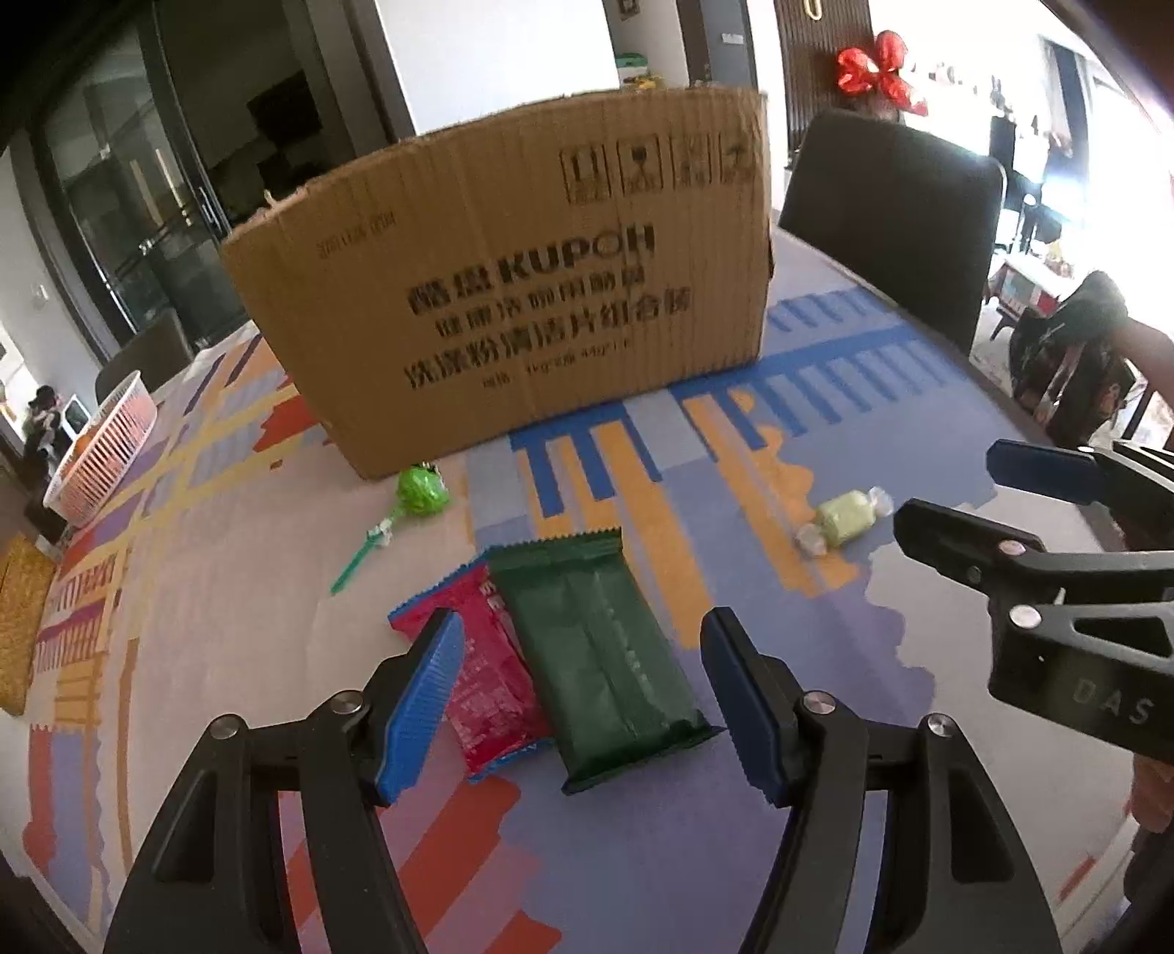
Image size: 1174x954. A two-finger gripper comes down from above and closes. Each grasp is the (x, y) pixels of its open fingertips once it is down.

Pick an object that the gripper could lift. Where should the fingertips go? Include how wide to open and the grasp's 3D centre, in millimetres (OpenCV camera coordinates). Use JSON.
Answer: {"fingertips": [[831, 483], [877, 558]], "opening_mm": 40, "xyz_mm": [113, 8, 163]}

